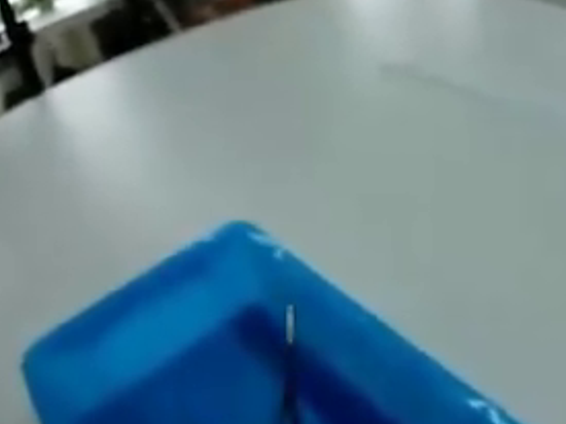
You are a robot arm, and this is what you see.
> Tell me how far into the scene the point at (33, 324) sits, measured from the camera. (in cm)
24.1 cm.
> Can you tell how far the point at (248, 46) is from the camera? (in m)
0.616 m.
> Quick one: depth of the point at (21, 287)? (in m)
0.270 m.
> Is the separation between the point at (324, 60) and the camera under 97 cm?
Yes.
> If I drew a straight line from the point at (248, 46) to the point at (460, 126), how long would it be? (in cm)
37.7 cm.
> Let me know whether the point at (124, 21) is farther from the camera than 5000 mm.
No.
